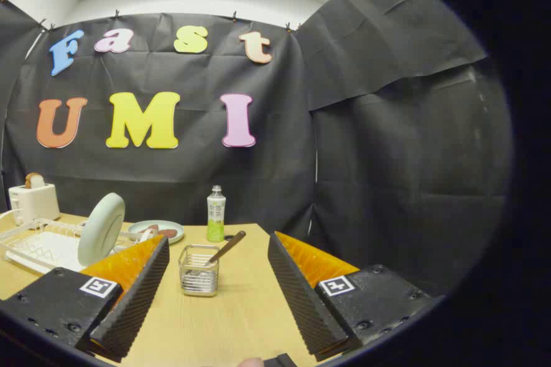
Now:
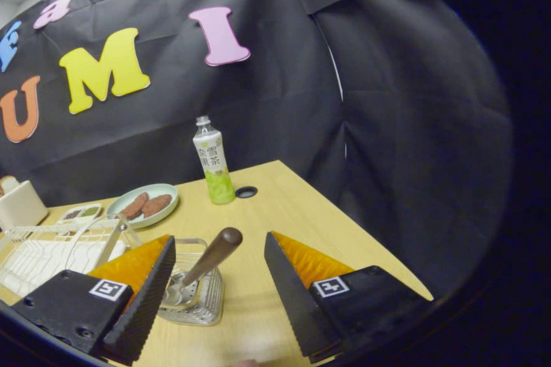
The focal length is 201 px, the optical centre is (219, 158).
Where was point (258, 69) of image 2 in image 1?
[258, 154]
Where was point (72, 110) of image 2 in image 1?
[108, 143]
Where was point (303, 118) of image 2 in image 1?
[281, 196]
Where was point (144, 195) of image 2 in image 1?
[155, 226]
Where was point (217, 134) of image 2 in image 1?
[224, 198]
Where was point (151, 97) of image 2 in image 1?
[174, 157]
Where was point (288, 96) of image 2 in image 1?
[274, 177]
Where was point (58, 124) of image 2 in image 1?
[91, 149]
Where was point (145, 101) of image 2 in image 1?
[169, 158]
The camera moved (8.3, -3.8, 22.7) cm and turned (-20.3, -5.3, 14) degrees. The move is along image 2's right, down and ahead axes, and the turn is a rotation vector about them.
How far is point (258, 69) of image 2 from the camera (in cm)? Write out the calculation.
In image 1: (258, 154)
Lens distortion: too large to triangulate
Depth: about 66.7 cm
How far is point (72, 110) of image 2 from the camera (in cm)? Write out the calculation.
In image 1: (108, 143)
Lens distortion: too large to triangulate
Depth: about 58.8 cm
